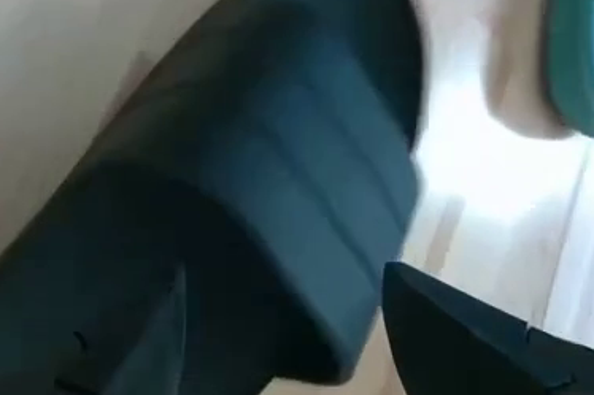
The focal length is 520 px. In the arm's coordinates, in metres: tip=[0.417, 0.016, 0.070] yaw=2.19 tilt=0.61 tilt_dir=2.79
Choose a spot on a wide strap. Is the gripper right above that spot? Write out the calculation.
Wide strap: pixel (267, 183)
Spot straight below the gripper: (225, 263)
Offset right in the picture ≈ 0.007 m
Offset up in the picture ≈ 0.022 m
Picture right, in the arm's axes = (cos(yaw), sin(yaw)) = (cos(2.19), sin(2.19)) = (-0.580, 0.814)
Picture up, in the arm's axes = (-sin(yaw), cos(yaw)) = (-0.814, -0.580)
Move = offset right × picture right + offset up × picture up = 0.007 × (-0.580, 0.814) + 0.022 × (-0.814, -0.580) = (-0.022, -0.007) m
Target = tip + move = (0.417, 0.016) + (-0.022, -0.007) = (0.395, 0.009) m
Distance to move = √((-0.022)² + (-0.007)²) = 0.023 m
Lined up (within 0.02 m)? 0.023 ≥ 0.02, so no
